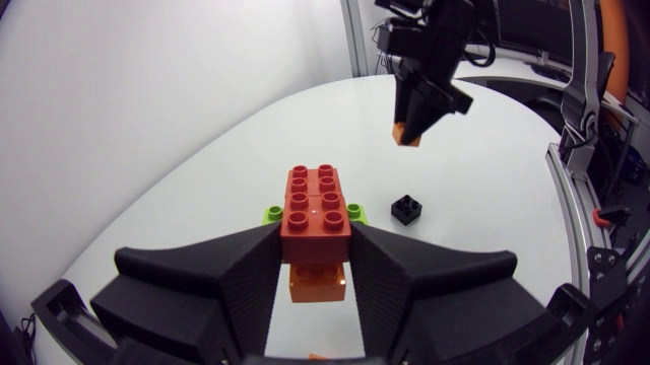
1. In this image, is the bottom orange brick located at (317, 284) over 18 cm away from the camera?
no
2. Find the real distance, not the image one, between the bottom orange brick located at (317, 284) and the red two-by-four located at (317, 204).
around 4.3 cm
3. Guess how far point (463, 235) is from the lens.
around 24.7 cm
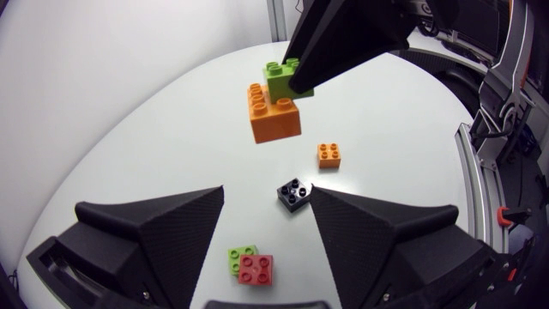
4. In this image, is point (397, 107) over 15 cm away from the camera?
yes
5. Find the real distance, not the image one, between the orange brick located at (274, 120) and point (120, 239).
around 10.3 cm
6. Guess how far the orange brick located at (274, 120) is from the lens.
around 12.1 cm
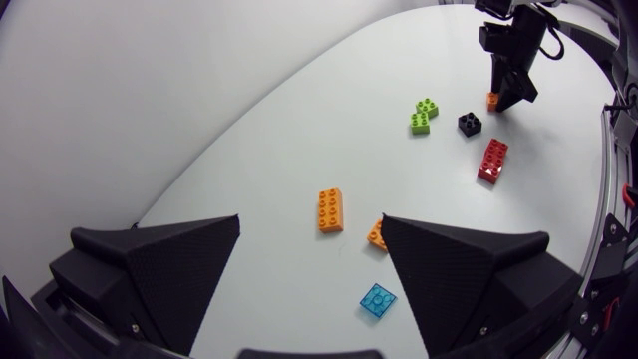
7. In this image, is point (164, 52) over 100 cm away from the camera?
no
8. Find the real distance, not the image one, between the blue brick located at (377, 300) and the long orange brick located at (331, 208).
around 14.5 cm
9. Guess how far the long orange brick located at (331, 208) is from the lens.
around 31.8 cm
